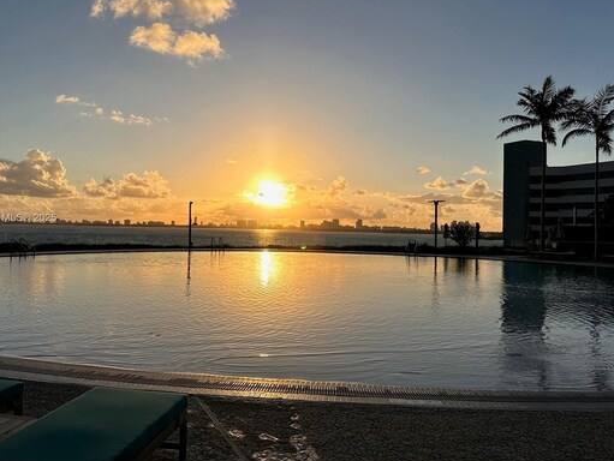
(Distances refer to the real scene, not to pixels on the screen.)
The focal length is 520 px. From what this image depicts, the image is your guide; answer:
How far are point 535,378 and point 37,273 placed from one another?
65.7ft

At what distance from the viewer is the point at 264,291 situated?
1757cm

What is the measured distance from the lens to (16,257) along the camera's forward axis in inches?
1185

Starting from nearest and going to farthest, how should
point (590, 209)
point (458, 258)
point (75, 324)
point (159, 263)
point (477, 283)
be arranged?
point (75, 324)
point (477, 283)
point (159, 263)
point (458, 258)
point (590, 209)

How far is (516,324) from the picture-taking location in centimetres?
1256

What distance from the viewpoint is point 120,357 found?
340 inches

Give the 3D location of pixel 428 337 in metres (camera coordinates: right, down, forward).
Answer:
(2.47, 2.20, 10.85)

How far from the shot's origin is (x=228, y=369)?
26.7 ft

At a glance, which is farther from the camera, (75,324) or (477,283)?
(477,283)

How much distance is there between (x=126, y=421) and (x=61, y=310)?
1021 cm

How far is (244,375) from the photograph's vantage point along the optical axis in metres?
7.82

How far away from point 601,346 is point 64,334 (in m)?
10.5

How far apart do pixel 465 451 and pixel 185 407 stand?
2471mm

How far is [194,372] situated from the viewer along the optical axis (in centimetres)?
785

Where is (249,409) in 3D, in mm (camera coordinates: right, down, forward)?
(-623, 1932, 5655)

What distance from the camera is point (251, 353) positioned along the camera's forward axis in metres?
9.13

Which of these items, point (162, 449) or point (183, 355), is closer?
point (162, 449)

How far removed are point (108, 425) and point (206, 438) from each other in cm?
132

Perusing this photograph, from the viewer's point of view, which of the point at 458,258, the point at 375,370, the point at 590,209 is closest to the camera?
the point at 375,370

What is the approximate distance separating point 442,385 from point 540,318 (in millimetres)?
7060

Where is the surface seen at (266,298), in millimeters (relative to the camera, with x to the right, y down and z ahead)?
(-1242, 2053, 15827)

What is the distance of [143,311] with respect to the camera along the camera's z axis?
42.3 feet
